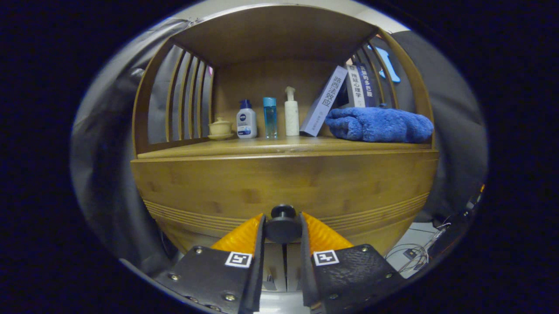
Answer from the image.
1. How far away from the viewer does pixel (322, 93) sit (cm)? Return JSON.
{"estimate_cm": 31.2}
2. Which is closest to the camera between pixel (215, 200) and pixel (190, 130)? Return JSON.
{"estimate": "pixel (215, 200)"}
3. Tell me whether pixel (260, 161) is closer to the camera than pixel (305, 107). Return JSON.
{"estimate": true}
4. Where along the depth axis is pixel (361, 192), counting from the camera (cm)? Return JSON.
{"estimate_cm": 15.6}
